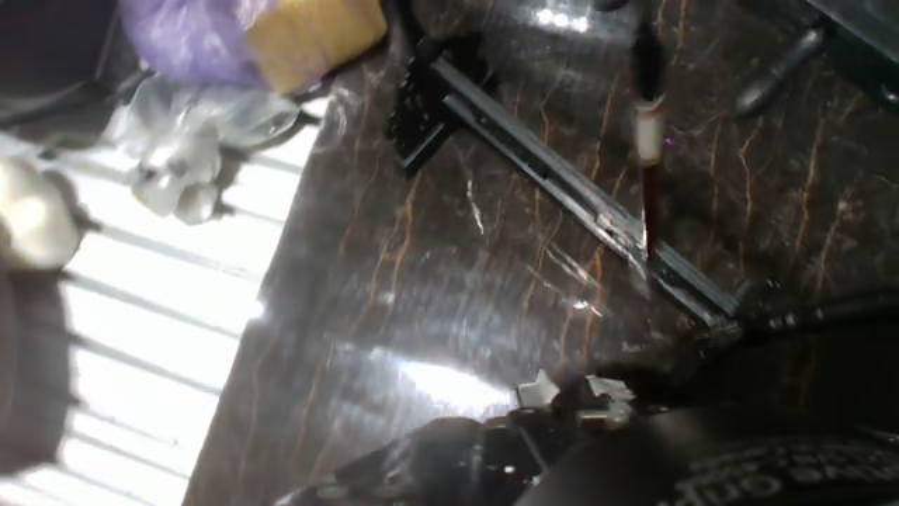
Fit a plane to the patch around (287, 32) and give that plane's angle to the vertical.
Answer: Roughly 14 deg.
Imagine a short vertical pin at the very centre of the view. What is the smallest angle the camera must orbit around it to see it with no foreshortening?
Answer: Roughly 77 deg.
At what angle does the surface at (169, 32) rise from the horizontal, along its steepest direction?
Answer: Roughly 27 deg.
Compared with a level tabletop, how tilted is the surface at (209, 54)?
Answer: Roughly 51 deg.
